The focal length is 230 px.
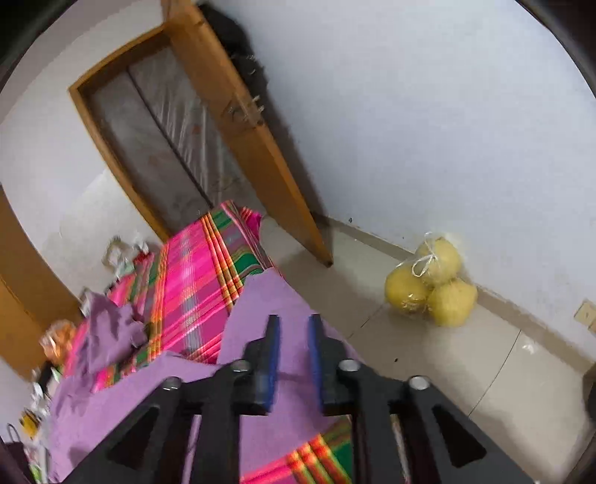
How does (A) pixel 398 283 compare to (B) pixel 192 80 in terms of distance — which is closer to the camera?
(A) pixel 398 283

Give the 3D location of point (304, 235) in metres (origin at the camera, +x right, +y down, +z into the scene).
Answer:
(0.050, -0.135, 1.256)

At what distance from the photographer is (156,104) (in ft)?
4.037

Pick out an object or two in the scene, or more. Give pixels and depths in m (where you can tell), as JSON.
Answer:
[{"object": "wooden door", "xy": [238, 123]}, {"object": "tiled floor", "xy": [466, 372], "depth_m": 0.555}]

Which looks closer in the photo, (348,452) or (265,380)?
(265,380)

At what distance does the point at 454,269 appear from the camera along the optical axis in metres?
0.625

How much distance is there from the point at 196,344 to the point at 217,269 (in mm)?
130

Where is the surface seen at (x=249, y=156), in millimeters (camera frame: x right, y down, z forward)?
(-263, -593, 1200)

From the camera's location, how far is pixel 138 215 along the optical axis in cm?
130.4

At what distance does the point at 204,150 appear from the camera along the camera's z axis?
1596 millimetres

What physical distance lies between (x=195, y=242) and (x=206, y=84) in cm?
112.6

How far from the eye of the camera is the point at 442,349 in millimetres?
665

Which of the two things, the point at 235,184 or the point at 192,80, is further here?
the point at 235,184

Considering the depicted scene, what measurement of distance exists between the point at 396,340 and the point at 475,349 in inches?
12.82

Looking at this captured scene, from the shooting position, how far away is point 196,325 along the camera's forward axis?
0.252 metres

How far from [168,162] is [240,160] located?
594 millimetres

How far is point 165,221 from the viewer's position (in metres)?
1.642

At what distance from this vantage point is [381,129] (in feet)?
2.045
